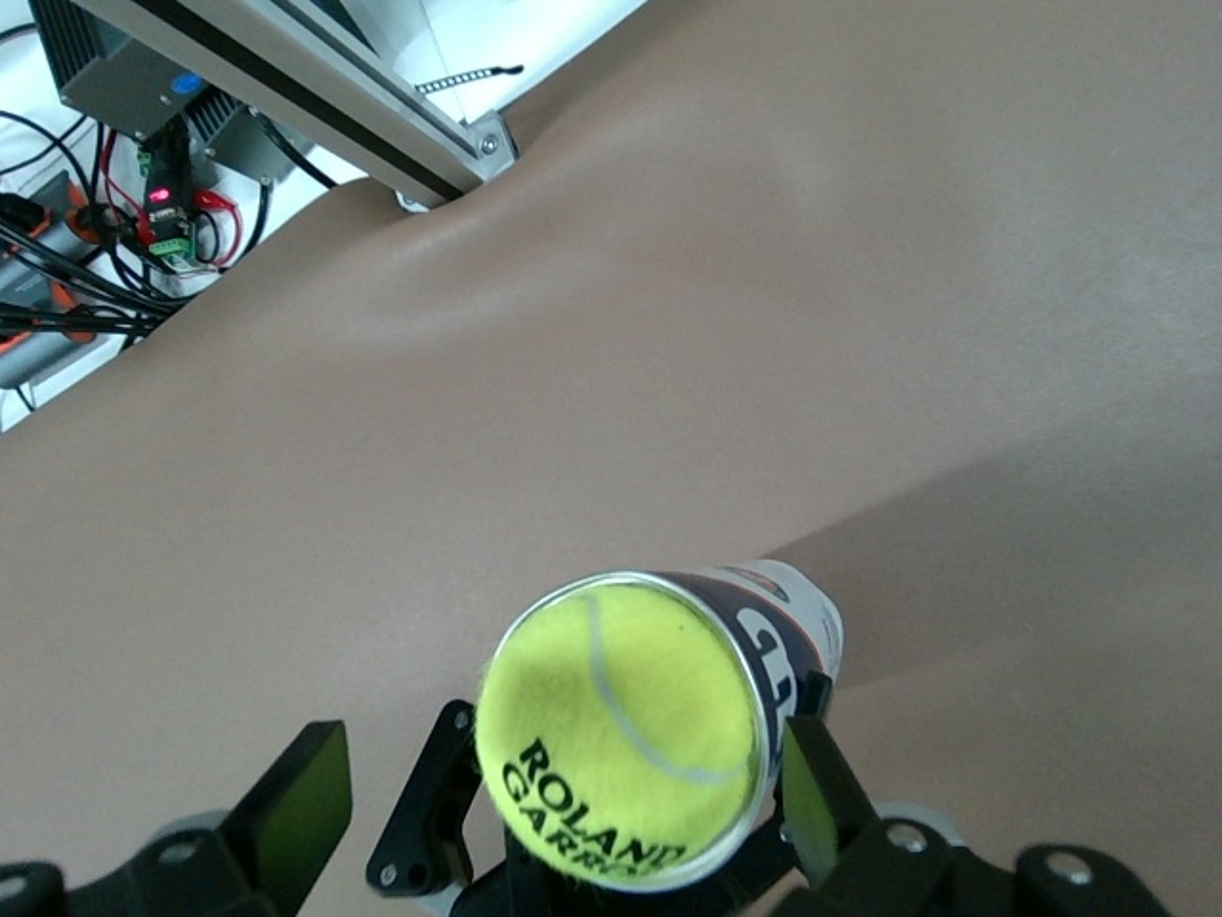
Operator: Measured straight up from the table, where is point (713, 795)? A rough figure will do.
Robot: Its height is 9 inches.
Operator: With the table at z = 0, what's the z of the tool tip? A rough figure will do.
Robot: The tips are 9 inches up.
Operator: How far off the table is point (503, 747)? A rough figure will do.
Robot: Its height is 9 inches.
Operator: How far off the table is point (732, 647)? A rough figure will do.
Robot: It's 8 inches up.
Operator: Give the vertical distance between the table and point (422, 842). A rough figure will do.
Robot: It's 8 inches up.
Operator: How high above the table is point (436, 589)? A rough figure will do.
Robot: Its height is 0 inches.
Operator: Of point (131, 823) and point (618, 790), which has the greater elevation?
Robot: Point (618, 790) is higher.
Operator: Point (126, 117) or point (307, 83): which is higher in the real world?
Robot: Point (307, 83) is higher.
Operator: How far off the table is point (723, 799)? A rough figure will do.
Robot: Its height is 9 inches.
